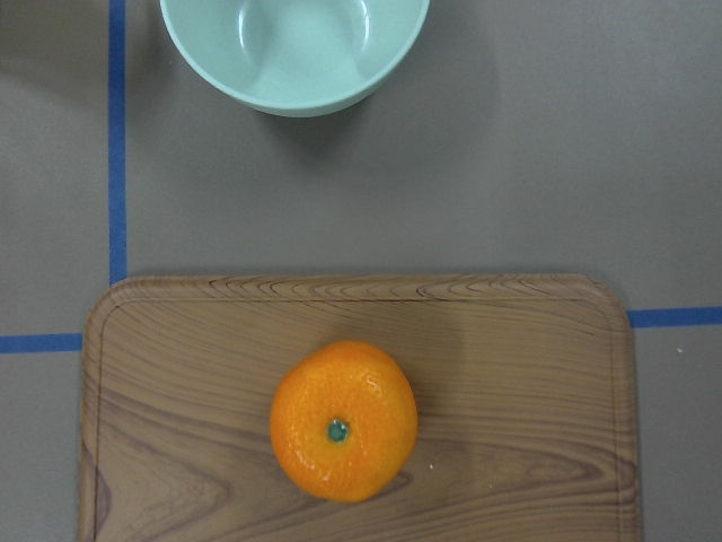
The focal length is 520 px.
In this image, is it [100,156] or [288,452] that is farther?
[100,156]

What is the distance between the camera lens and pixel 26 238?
0.306m

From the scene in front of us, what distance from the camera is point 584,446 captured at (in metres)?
0.279

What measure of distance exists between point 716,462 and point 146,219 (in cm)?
35.2

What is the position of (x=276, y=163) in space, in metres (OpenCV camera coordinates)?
(-0.050, -0.065, 0.308)

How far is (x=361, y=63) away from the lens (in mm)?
300

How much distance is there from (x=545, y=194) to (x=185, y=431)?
24.1 cm

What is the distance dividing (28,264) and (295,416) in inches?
7.54

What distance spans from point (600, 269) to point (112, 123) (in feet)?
0.977

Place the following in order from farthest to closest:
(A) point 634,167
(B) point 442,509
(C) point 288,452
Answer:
(A) point 634,167
(B) point 442,509
(C) point 288,452

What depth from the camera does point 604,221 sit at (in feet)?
0.994

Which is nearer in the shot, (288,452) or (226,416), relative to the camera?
(288,452)

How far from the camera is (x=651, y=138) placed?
30.7 cm

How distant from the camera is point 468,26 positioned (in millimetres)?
313

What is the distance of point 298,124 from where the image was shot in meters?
0.310

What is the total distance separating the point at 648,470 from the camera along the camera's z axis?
0.955 feet

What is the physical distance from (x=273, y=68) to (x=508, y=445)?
0.814ft

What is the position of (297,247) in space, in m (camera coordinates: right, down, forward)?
(-0.037, -0.015, 0.303)

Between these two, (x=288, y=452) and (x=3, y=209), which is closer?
(x=288, y=452)

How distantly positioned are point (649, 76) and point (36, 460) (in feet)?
1.370

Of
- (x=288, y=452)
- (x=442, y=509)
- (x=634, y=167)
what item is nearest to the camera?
(x=288, y=452)

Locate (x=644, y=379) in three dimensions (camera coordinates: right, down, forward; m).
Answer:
(0.160, 0.060, 0.295)

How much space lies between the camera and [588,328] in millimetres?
284
